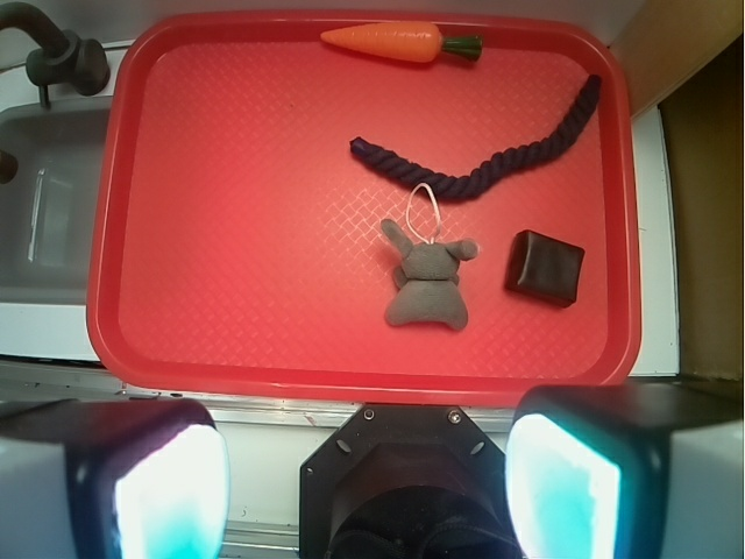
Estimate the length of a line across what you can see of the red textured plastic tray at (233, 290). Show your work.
Real span ≈ 39.0 cm
Opposite edges: (99, 198), (635, 215)
Span in pixels = √((635 − 99)² + (215 − 198)²) = 536 px
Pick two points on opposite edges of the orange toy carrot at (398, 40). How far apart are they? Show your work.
Real span ≈ 12.0 cm
Opposite edges: (321, 34), (480, 47)
Span in pixels = √((480 − 321)² + (47 − 34)²) = 160 px
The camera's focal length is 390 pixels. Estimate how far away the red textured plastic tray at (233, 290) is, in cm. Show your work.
Depth = focal length × real span / span in pixels = 390 × 39.0 / 536 = 28.4 cm
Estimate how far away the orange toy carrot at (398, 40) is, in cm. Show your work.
Depth = focal length × real span / span in pixels = 390 × 12.0 / 160 = 29.2 cm
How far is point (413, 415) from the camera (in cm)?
25.5
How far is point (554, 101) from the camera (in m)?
0.285
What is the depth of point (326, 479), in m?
0.251
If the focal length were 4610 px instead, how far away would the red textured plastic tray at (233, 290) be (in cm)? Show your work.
Depth = focal length × real span / span in pixels = 4610 × 39.0 / 536 = 335.4 cm
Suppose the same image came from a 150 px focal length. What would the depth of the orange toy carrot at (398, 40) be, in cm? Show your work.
Depth = focal length × real span / span in pixels = 150 × 12.0 / 160 = 11.2 cm
